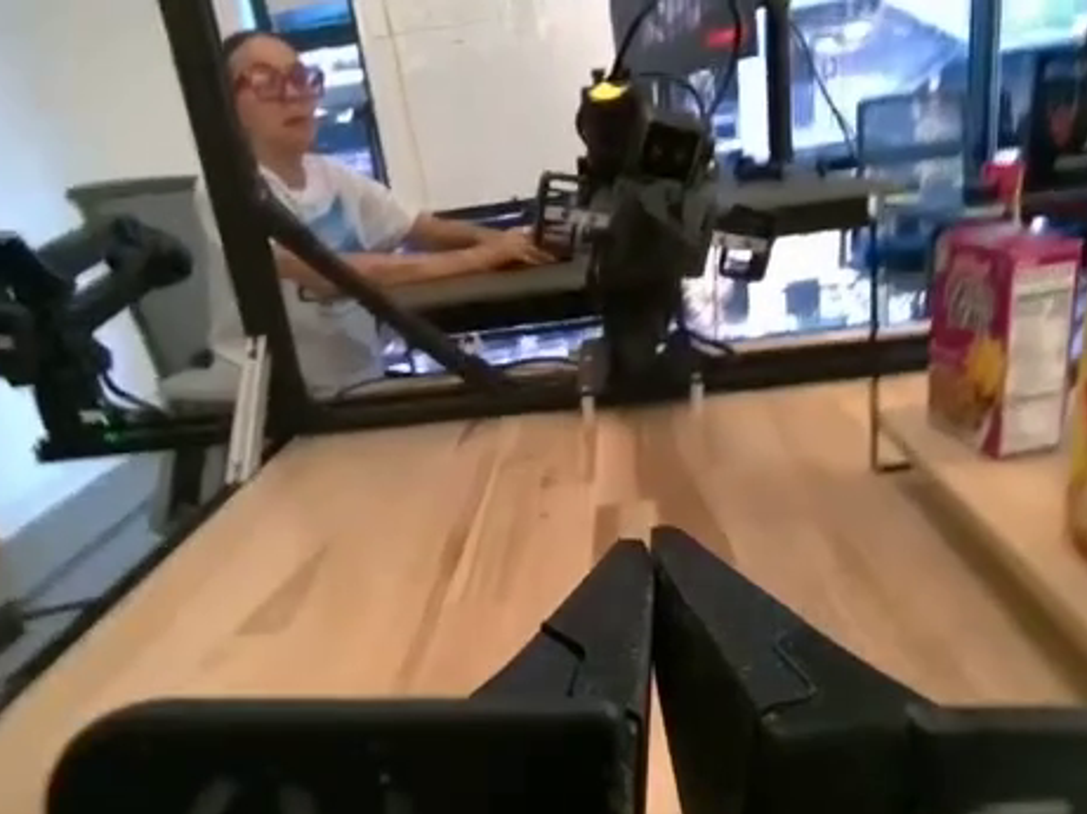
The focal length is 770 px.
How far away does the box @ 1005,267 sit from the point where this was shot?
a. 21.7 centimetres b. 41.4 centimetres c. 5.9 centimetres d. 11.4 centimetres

b.

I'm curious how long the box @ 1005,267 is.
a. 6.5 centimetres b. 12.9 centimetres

b.

